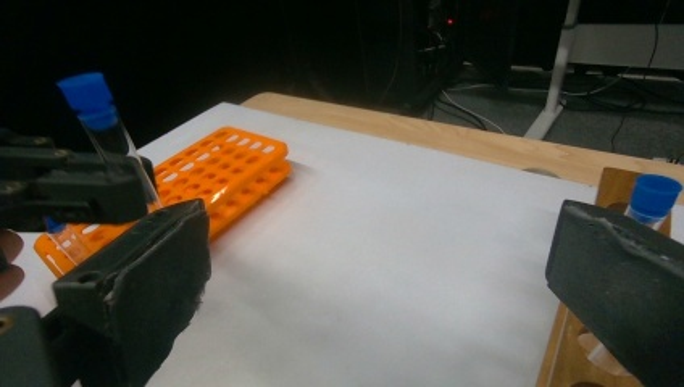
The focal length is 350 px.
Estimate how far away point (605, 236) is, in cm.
6.9
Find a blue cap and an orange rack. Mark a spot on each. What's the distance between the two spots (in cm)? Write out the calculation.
Blue cap: at (657, 191), depth ≈ 15.5 cm
Orange rack: at (226, 171), depth ≈ 37.9 cm
Gap across the image ≈ 26.6 cm
Depth gap = 37.9 − 15.5 = 22.4 cm
Distance = √(gap across the image² + depth gap²) = √(26.6² + 22.4²) = 34.8 cm
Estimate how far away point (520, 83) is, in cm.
189.4
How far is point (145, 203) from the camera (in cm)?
16.4
